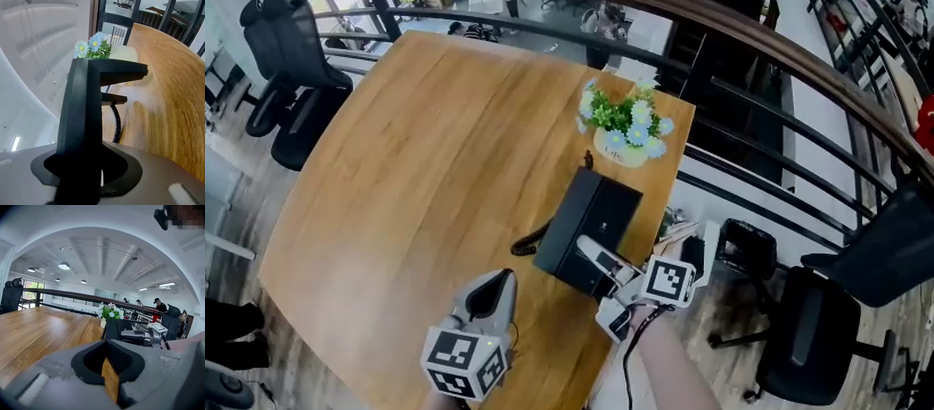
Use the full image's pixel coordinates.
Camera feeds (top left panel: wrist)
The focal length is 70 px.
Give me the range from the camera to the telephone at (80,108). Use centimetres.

Maybe 7.4 cm.

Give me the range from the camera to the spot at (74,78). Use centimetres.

Maybe 8.0 cm.

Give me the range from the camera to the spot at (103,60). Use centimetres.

Maybe 10.2 cm.

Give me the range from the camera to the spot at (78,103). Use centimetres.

Maybe 7.4 cm.

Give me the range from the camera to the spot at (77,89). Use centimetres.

Maybe 7.8 cm.

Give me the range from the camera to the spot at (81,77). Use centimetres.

Maybe 8.4 cm.

